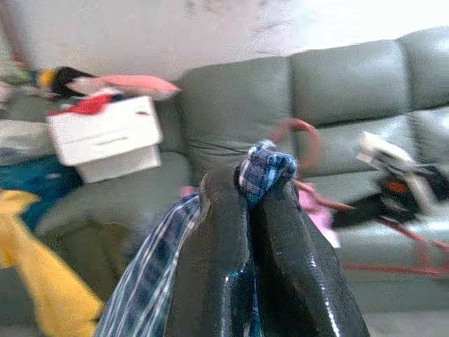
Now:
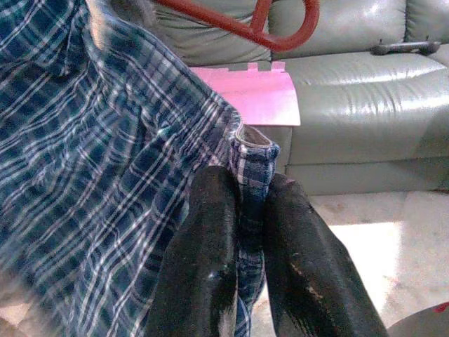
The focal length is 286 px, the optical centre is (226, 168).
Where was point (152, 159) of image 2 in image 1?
out of view
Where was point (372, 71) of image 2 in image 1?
hidden
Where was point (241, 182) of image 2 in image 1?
moved
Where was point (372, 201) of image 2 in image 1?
[422, 321]
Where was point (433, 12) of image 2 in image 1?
[437, 138]
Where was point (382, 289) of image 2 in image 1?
out of view
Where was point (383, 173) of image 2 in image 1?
[426, 289]
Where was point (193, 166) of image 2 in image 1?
out of view
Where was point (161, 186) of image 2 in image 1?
out of view
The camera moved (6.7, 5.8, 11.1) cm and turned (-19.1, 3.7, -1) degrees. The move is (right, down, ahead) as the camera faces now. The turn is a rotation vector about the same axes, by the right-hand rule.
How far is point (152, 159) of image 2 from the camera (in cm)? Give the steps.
Match in image 1: out of view, so can't triangulate
Depth by eye ≈ 14.1 cm
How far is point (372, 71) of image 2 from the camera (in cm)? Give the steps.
Match in image 1: hidden, so can't triangulate
Depth by eye ≈ 93.8 cm
